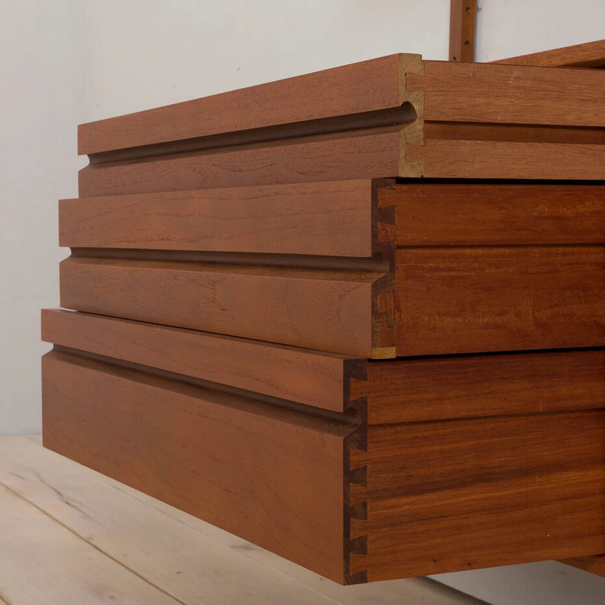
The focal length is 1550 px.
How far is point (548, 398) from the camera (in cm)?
119.7
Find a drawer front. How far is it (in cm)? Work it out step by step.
Location: (207, 455)
Opposite edges: (45, 384), (342, 513)
Apparent size = sqrt((342 - 45)^2 + (513 - 384)^2) = 324 px
Real size: about 27.0 cm
Depth = focal length * real size / apparent size = 1550 * 27.0 / 324 = 129.2 cm
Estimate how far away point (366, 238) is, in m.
1.136
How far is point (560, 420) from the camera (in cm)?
120.2
